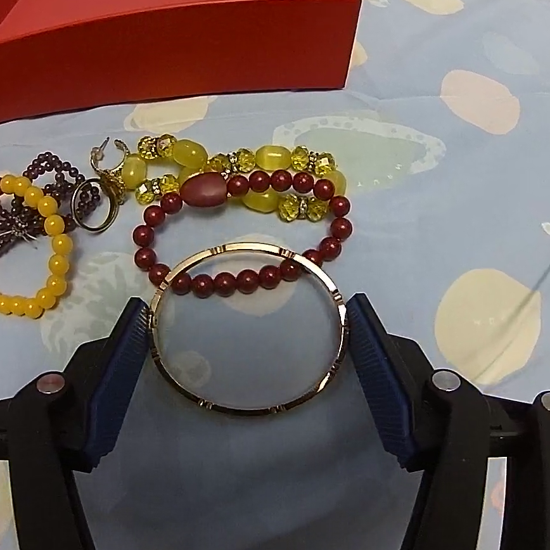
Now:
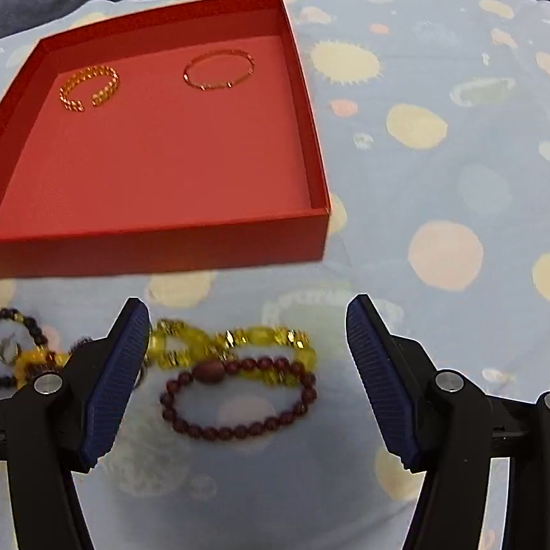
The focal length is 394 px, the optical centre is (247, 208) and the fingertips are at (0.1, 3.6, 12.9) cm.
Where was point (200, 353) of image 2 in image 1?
[193, 171]
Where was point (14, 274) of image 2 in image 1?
out of view
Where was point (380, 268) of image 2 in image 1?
[411, 102]
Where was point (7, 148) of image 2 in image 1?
out of view
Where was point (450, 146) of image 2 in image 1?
[468, 17]
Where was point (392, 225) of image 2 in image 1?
[418, 67]
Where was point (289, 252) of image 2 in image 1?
[307, 75]
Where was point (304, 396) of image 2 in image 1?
[335, 229]
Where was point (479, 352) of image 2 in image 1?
[534, 205]
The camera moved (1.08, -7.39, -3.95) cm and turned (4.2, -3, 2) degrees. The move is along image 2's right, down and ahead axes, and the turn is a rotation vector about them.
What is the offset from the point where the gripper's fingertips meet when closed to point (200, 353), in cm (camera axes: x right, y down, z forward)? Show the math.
In image 1: (193, 171)
Lens distortion: small
Corrected for the turn = (193, 171) rotated by (-4.2, 3, -2) degrees = (213, 202)
Shift in y = 202 − 353 = -151 px
Pixels from centre = 202 − 208 = -6 px
Depth = (focal length × move down − pixels from centre × move ahead) / shift = (394 × (-7.39) − (-6) × (-3.95)) / (-151) = (-2911.66 − 23.7) / (-151) = -2935.36 / (-151) = 19.4 cm
Right of the camera ≈ -2.4 cm
Down from the camera ≈ 7.6 cm
From the fingertips = (right, down, depth) − fingertips = (-2.4, 7.6, 19.4) − (0.1, 3.6, 12.9) = (-2.5, 4.0, 6.5) cm
Is that point where the fingertips would close? no
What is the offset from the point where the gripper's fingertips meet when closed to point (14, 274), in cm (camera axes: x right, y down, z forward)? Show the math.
In image 1: out of view, so can't triangulate
Depth ≈ 22.2 cm
Right of the camera ≈ -15.2 cm
Down from the camera ≈ 4.3 cm
From the fingertips = (right, down, depth) − fingertips = (-15.2, 4.3, 22.2) − (0.1, 3.6, 12.9) = (-15.3, 0.7, 9.3) cm
Is that point where the fingertips would close? no
